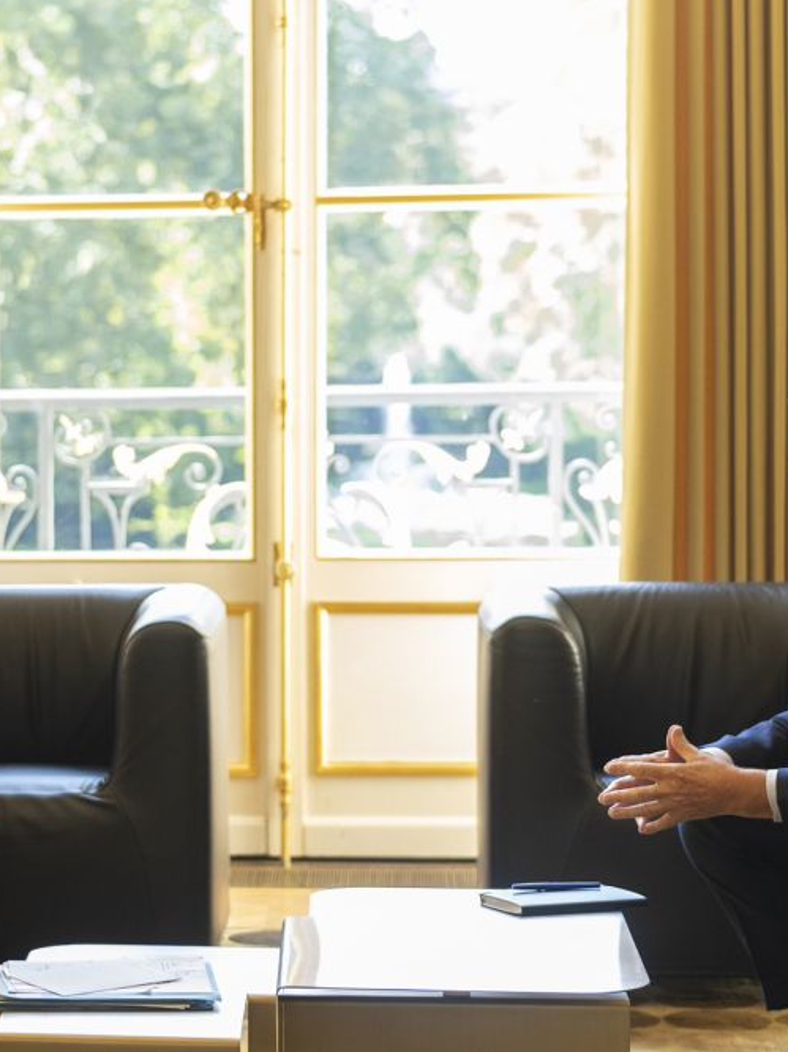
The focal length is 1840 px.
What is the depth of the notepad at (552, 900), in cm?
251.8
